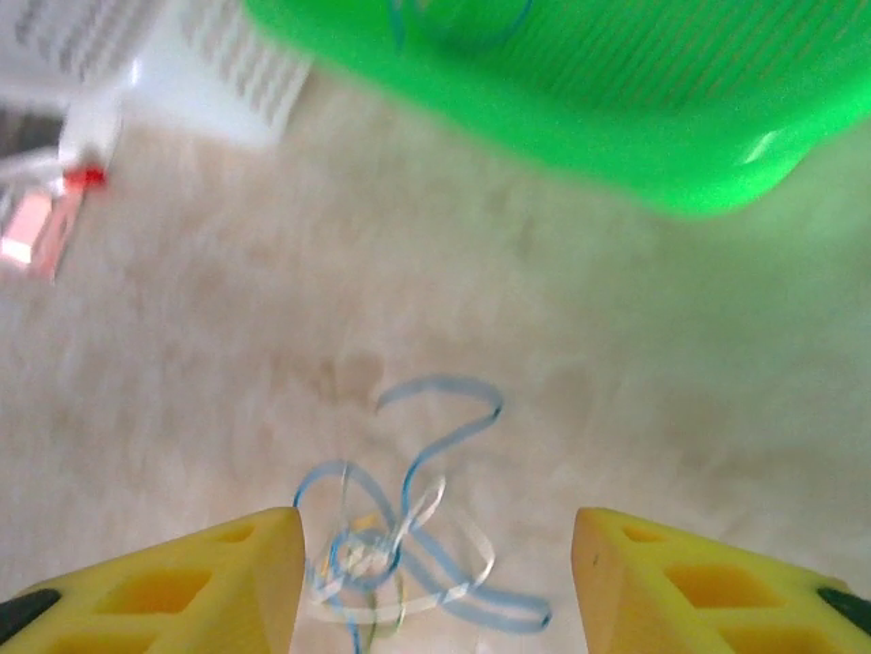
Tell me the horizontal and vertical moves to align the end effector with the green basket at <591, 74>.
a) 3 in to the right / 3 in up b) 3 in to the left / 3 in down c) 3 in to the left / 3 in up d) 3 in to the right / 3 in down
a
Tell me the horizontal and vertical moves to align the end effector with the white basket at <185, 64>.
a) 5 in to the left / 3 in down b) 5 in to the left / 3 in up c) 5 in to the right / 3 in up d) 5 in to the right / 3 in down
b
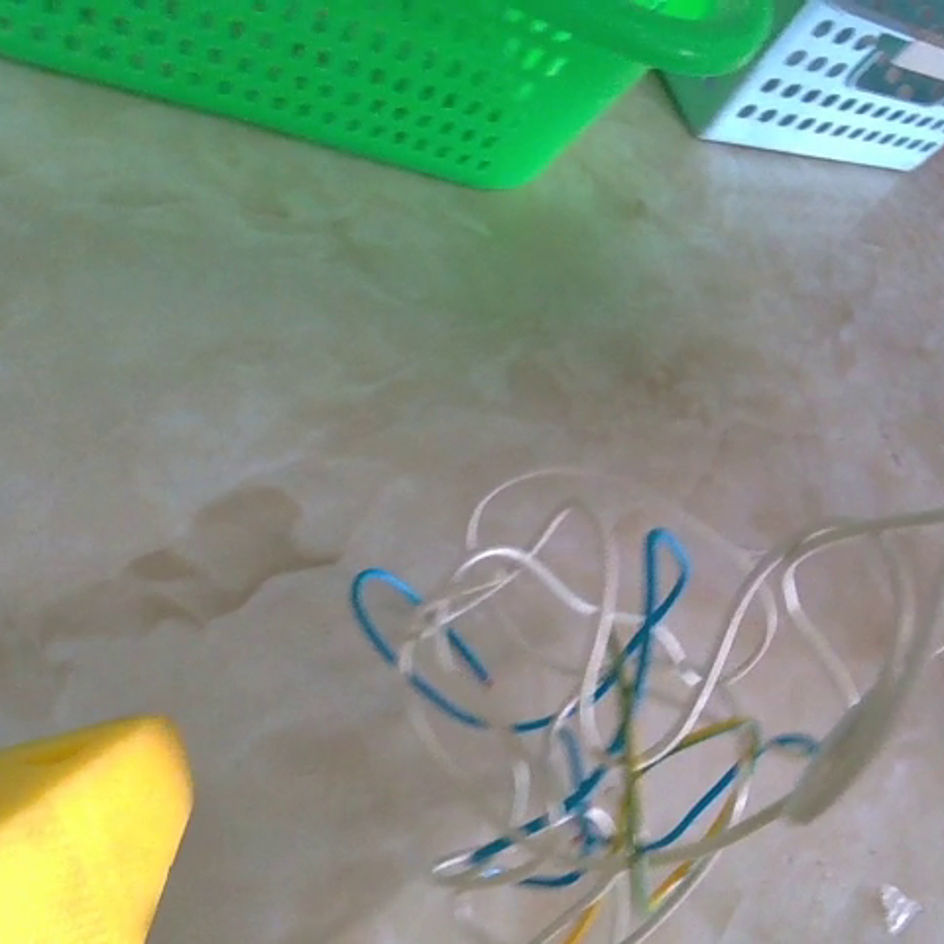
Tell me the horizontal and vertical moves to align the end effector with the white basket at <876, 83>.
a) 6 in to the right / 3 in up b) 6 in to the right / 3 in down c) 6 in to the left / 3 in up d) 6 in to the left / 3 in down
a
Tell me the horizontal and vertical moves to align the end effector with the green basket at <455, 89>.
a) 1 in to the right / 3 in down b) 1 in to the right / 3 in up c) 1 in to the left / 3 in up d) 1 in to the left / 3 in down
c
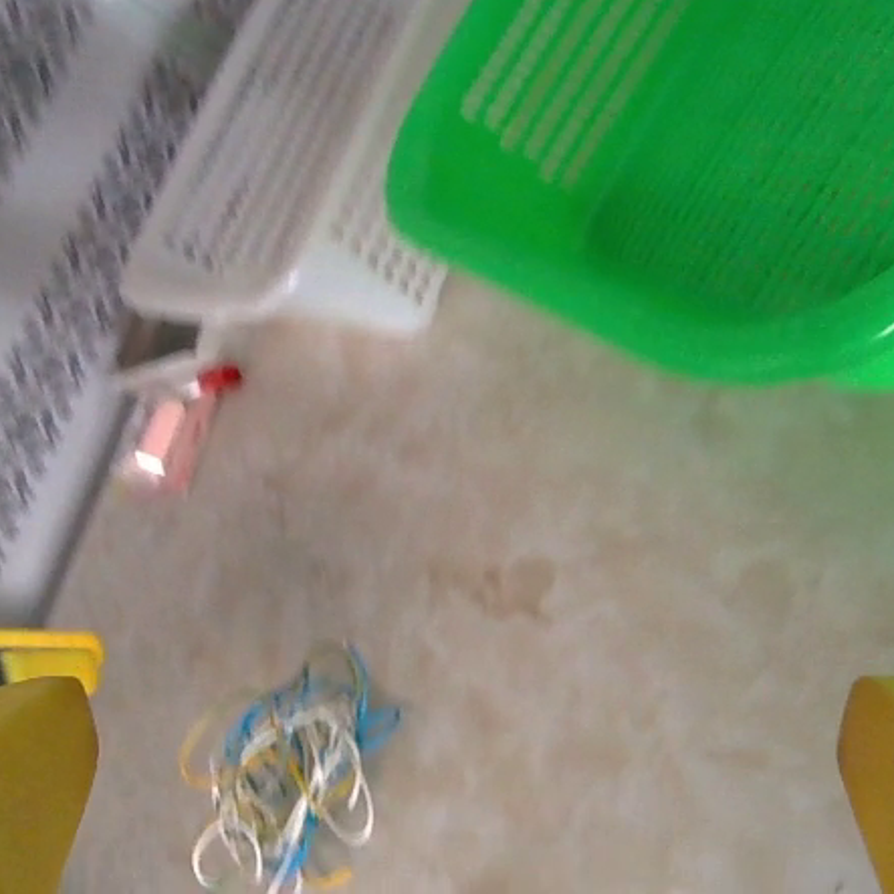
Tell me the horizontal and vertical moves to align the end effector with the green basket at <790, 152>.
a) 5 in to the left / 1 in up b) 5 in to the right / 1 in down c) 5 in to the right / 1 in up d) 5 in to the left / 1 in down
c
